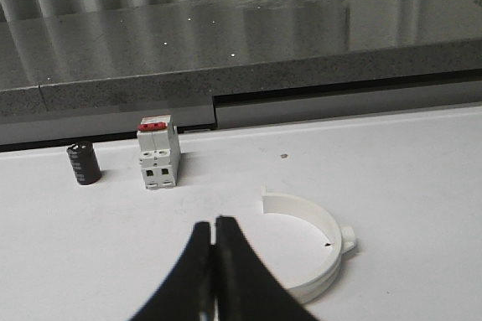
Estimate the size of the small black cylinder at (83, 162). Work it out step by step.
Actual size ~ 5.2 cm
Opposite edges: (77, 142), (91, 183)
Size in pixels = sqrt((91 - 77)**2 + (183 - 142)**2) = 43 px
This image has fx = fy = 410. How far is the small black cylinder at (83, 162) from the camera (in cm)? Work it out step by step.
Distance = focal length * actual size / size in pixels = 410 * 5.2 / 43 = 49.6 cm
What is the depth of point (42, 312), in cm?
34.0
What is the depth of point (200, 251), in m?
0.093
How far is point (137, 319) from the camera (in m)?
0.069
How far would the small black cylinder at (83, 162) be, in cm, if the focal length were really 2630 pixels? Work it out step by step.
Distance = focal length * actual size / size in pixels = 2630 * 5.2 / 43 = 318.0 cm
